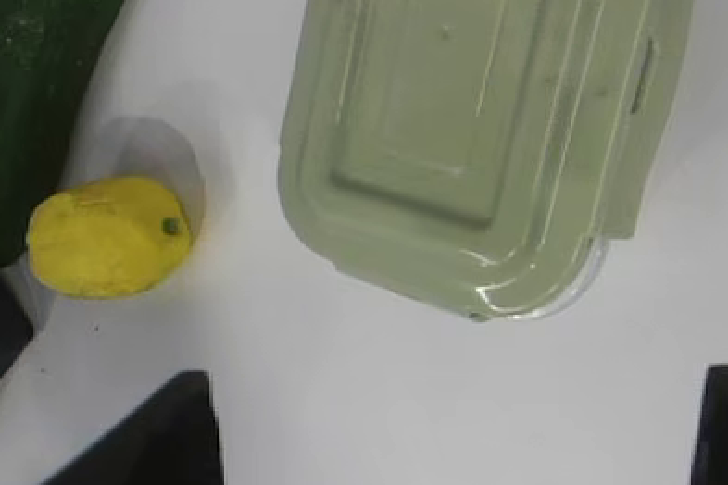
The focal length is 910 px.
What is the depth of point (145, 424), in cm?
9.9
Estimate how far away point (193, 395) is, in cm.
10.7
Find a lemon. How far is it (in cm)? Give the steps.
Location: (108, 237)
Endpoints: (29, 260), (186, 221)
Size in the image = √((186 - 29)² + (260 - 221)²) = 162 px
True size ≈ 5.9 cm
Distance = focal length × true size / size in the image = 910 × 5.9 / 162 = 33.1 cm
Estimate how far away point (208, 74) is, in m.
0.353
